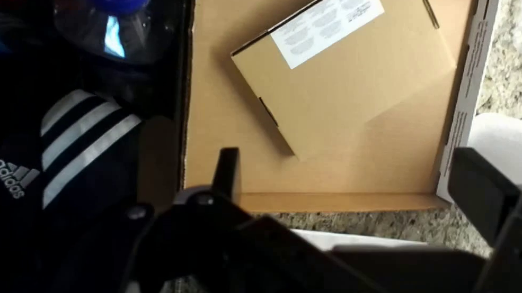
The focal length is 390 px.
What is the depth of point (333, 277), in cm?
7.6
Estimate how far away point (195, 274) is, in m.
0.117
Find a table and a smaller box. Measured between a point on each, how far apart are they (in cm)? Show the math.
Table: at (511, 87), depth ≈ 61.0 cm
Smaller box: at (357, 66), depth ≈ 46.8 cm
Offset in the image plane ≈ 27.2 cm
Depth offset = 61.0 - 46.8 = 14.2 cm
Distance = √(offset in the image plane² + depth offset²) = √(27.2² + 14.2²) = 30.7 cm
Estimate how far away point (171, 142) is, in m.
0.265
